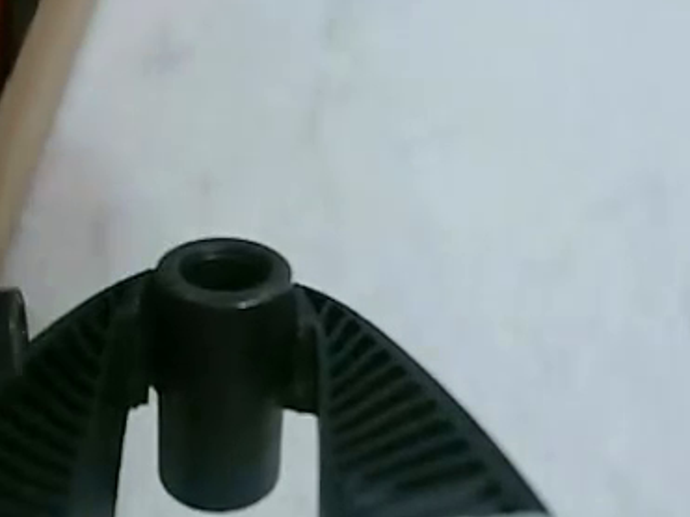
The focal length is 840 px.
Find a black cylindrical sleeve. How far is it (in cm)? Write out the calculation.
Pixel: (222, 372)
Edge pixels: (231, 238), (231, 510)
Size in pixels = 510 - 238 = 272 px
True size: about 4.1 cm
Depth = focal length * true size / size in pixels = 840 * 4.1 / 272 = 12.7 cm
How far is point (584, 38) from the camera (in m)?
0.203
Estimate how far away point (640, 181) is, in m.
0.197
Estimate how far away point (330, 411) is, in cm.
9.7
